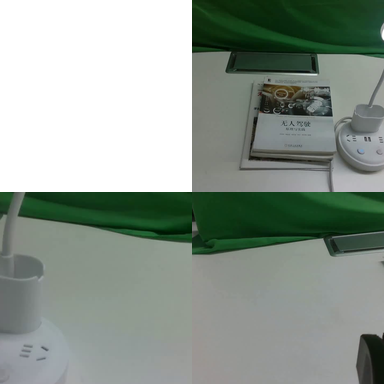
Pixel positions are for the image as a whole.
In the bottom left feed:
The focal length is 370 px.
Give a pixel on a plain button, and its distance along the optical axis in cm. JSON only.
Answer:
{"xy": [0, 376], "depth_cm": 27.8}

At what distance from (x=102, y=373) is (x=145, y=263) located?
0.816 ft

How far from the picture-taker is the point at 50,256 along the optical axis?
53.7 centimetres

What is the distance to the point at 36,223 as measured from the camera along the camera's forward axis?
635 mm

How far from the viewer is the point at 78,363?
34.9cm

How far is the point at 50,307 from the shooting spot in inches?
16.75

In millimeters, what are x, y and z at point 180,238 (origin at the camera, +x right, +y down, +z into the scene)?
(145, -85, 646)

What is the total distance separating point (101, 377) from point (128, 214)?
0.380m

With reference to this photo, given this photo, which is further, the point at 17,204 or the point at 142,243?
the point at 142,243

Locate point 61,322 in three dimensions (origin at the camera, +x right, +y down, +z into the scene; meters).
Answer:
(-0.037, 0.038, 0.403)

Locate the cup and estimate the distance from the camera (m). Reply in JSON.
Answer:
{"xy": [2, 298], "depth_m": 0.308}

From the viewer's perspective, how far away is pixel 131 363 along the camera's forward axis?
0.358 m

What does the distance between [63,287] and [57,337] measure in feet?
0.470

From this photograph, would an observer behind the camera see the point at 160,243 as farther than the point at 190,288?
Yes

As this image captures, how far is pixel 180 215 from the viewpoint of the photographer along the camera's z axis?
646mm

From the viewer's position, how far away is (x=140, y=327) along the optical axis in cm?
41.3

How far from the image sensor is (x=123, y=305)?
17.64 inches

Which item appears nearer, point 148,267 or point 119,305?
point 119,305

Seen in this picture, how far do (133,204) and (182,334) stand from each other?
0.302 m
